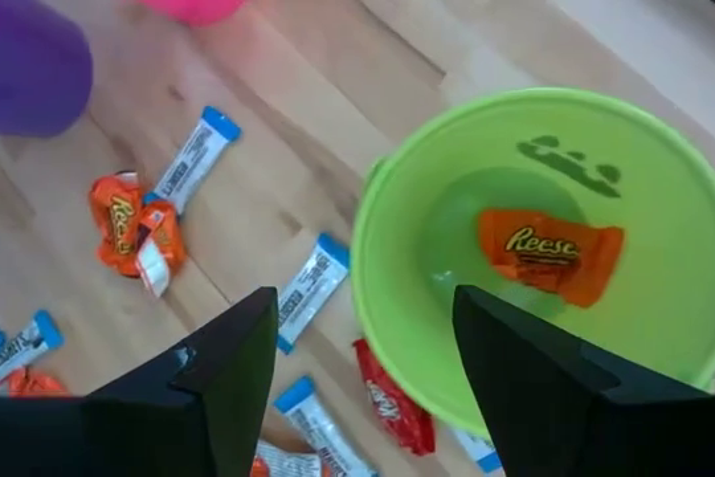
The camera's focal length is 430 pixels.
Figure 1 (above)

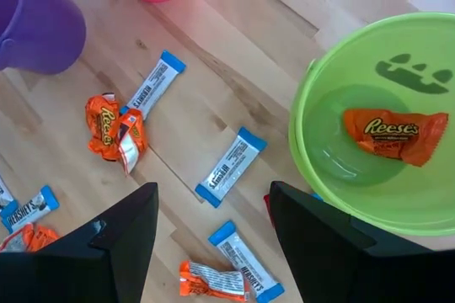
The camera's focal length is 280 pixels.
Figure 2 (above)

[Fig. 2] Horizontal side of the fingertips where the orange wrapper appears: right
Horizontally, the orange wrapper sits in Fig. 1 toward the right.
